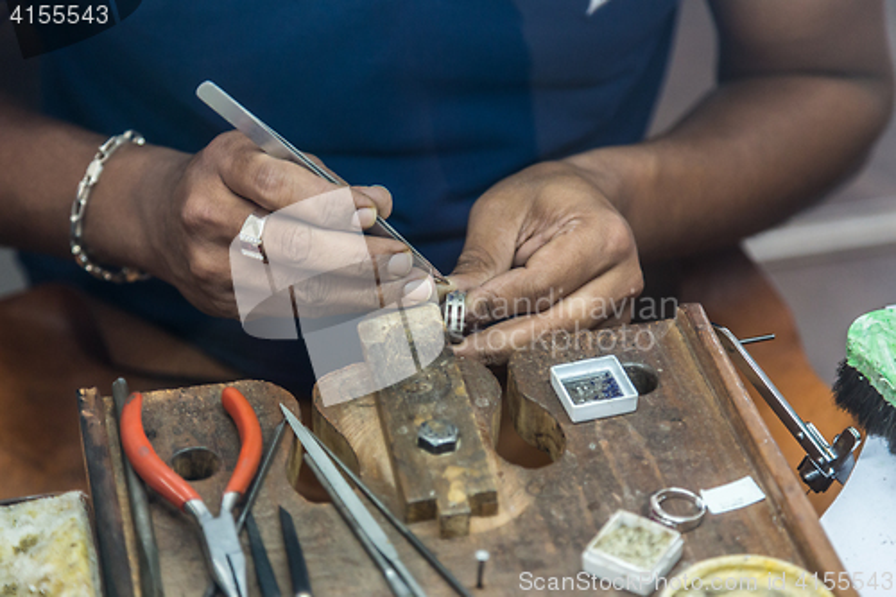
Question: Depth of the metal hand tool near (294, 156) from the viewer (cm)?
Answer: 60.0 centimetres

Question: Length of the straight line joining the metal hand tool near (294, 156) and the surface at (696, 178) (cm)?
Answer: 32.1 centimetres

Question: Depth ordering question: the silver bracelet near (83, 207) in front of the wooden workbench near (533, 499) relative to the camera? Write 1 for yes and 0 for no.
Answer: 0

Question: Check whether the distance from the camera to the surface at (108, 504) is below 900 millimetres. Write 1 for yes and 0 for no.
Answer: 1

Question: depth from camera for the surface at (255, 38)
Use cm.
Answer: 72.0 centimetres

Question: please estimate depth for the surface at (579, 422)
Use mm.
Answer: 557 millimetres

